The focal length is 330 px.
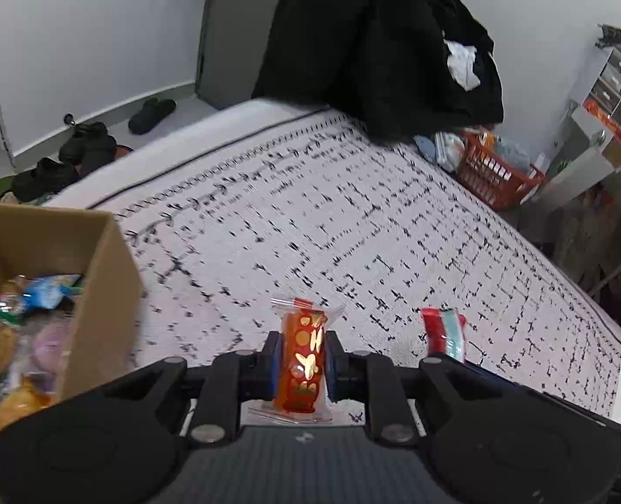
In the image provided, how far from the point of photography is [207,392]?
7.5cm

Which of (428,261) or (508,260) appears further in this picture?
(508,260)

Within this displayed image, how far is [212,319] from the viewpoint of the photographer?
24.5 centimetres

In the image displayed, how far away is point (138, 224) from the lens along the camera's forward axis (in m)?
0.285

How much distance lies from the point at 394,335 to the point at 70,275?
27.9 centimetres

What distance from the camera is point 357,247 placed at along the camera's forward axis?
32.4 cm

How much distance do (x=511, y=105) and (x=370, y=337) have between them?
30.46 inches

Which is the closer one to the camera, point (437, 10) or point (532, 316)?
point (532, 316)

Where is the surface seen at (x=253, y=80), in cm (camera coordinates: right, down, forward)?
(-22.0, -68.2, 114.0)

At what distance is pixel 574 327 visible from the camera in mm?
321

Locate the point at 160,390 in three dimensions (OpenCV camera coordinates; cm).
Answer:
(-3.9, 3.6, 7.3)

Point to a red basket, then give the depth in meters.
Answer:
(494, 171), 0.446 meters

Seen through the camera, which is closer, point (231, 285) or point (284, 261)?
point (231, 285)

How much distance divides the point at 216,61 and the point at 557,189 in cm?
134.2

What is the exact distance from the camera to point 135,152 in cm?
34.7

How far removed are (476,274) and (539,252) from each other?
0.168 metres

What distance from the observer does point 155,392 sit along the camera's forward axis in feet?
0.236

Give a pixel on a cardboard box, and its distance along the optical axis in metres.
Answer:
[102,276], 0.159 metres

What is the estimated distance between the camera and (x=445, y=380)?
80 mm
